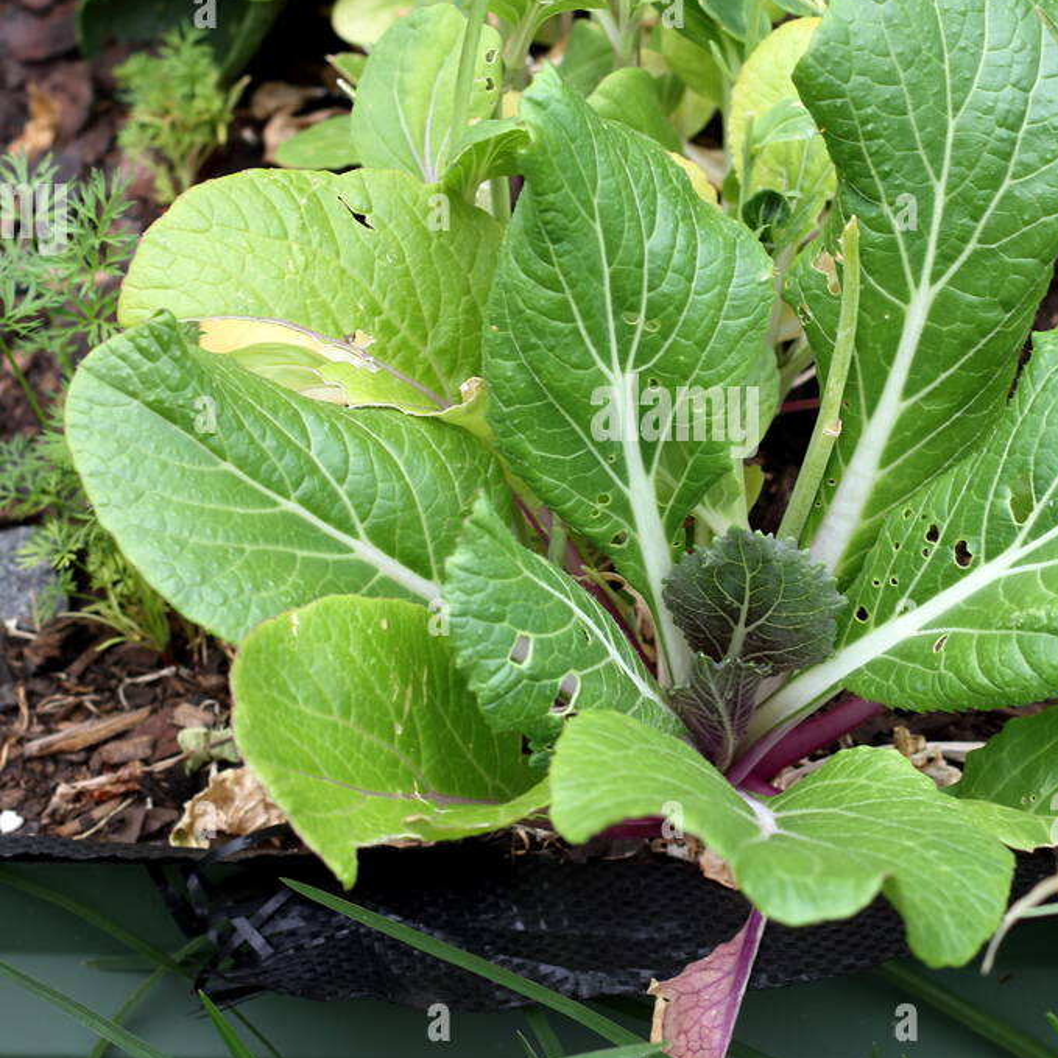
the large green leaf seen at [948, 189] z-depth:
96 centimetres.
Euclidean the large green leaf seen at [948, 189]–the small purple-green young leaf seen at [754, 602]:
15 centimetres.
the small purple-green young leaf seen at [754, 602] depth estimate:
93 centimetres.
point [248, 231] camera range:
96 centimetres.
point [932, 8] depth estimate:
94 centimetres.
